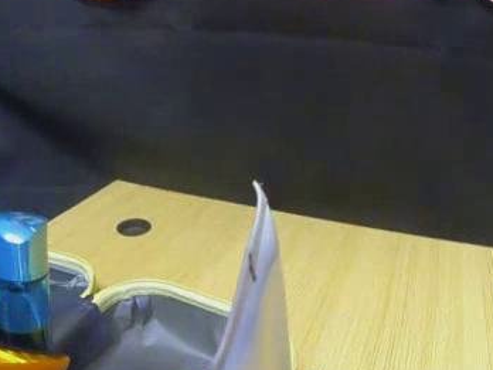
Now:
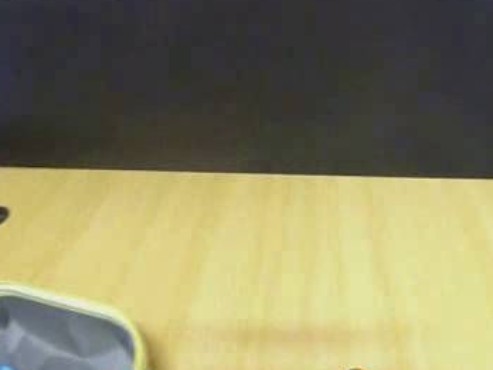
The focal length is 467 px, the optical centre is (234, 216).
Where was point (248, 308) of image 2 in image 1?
[375, 343]
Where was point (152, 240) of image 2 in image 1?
[291, 272]
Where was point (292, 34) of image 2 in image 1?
[450, 104]
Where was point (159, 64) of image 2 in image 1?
[327, 114]
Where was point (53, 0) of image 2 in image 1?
[240, 39]
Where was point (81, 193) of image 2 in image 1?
[226, 220]
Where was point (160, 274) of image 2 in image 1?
[297, 302]
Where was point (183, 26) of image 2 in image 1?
[356, 82]
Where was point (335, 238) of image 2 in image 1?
[456, 294]
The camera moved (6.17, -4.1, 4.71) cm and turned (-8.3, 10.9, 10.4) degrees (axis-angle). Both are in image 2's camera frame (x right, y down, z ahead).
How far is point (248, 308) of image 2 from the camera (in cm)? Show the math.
In image 1: (375, 343)
Lens distortion: too large to triangulate
Depth: about 45.0 cm
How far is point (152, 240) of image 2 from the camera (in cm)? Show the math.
In image 1: (291, 272)
Lens distortion: too large to triangulate
Depth: about 53.3 cm
